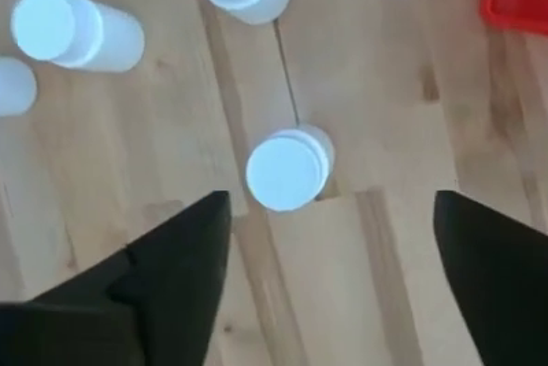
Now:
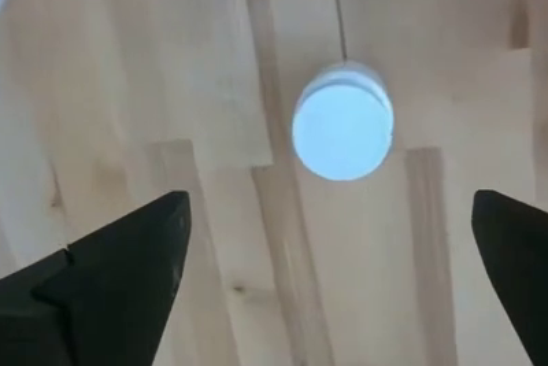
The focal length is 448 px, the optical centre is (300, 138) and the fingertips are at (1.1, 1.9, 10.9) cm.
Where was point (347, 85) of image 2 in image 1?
[285, 138]
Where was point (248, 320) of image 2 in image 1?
[238, 356]
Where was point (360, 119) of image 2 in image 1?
[295, 161]
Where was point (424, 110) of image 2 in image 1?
[364, 158]
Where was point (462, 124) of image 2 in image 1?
[397, 166]
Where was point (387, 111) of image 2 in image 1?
[317, 155]
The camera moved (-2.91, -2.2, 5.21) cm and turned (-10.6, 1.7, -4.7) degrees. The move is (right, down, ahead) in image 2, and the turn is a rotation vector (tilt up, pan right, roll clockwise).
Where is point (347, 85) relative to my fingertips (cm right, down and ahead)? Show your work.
Same point in image 1: (285, 138)
Lens distortion: small
Without the rotation = (285, 138) rotated by (10.6, -1.7, 4.7) degrees = (275, 52)
Disparity in x = 275 − 347 = -72 px
Pixels from centre = 275 − 300 = -25 px
Depth = (focal length × move right − pixels from centre × move ahead) / disparity = (448 × (-2.91) − (-25) × 5.21) / (-72) = (-1303.68 − (-130.25)) / (-72) = -1173.43 / (-72) = 16.3 cm
Right of the camera = (x − centre x) × depth / focal length = (347 − 300) × 16.3 / 448 = 1.7 cm
Down from the camera = (y − centre y) × depth / focal length = (85 − 138) × 16.3 / 448 = -1.9 cm
From the fingertips = (right, down, depth) − fingertips = (1.7, -1.9, 16.3) − (1.1, 1.9, 10.9) = (0.6, -3.8, 5.4) cm
Would the fingertips close on that exact spot? no
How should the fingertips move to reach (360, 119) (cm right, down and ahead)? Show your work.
Same point in image 1: (295, 161)
Lens distortion: small
Without the rotation = (295, 161) rotated by (10.6, -1.7, 4.7) degrees = (283, 77)
Disparity in x = 283 − 360 = -77 px
Pixels from centre = 283 − 300 = -17 px
Depth = (focal length × move right − pixels from centre × move ahead) / disparity = (448 × (-2.91) − (-17) × 5.21) / (-77) = (-1303.68 − (-88.57)) / (-77) = -1215.11 / (-77) = 15.8 cm
Right of the camera = (x − centre x) × depth / focal length = (360 − 300) × 15.8 / 448 = 2.1 cm
Down from the camera = (y − centre y) × depth / focal length = (119 − 138) × 15.8 / 448 = -0.7 cm
From the fingertips = (right, down, depth) − fingertips = (2.1, -0.7, 15.8) − (1.1, 1.9, 10.9) = (1.0, -2.6, 4.9) cm
Would the fingertips close on that exact spot? no
